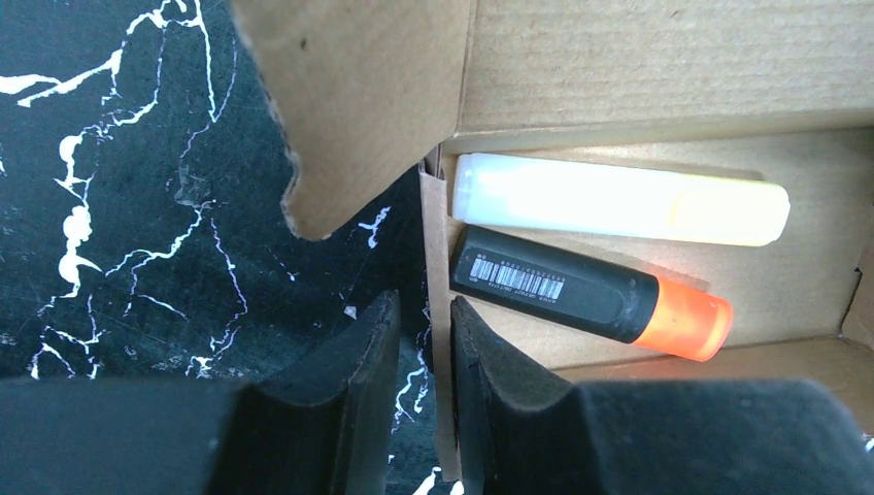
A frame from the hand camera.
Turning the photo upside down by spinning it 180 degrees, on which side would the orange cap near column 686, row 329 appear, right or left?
left
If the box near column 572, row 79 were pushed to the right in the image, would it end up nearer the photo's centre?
no
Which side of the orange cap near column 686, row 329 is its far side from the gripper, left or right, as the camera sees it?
right
